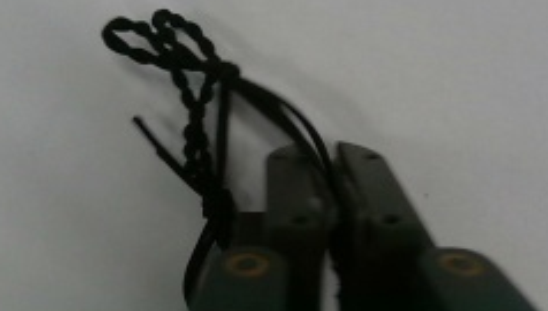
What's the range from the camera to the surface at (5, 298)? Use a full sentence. From where the picture was taken, the surface at (5, 298) is about 4.7 inches away.
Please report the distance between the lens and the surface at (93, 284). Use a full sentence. The camera sees the surface at (93, 284) at a depth of 4.7 inches.
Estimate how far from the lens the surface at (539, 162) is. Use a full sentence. The depth of the surface at (539, 162) is 4.4 inches.
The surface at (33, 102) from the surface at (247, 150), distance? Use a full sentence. Going straight from the surface at (33, 102) to the surface at (247, 150) covers 2.0 inches.
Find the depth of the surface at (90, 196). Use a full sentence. The estimated depth of the surface at (90, 196) from the camera is 4.6 inches.
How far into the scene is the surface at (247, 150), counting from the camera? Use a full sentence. The distance from the camera to the surface at (247, 150) is 4.5 inches.
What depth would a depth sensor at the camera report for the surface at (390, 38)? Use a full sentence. The distance between the lens and the surface at (390, 38) is 4.4 inches.
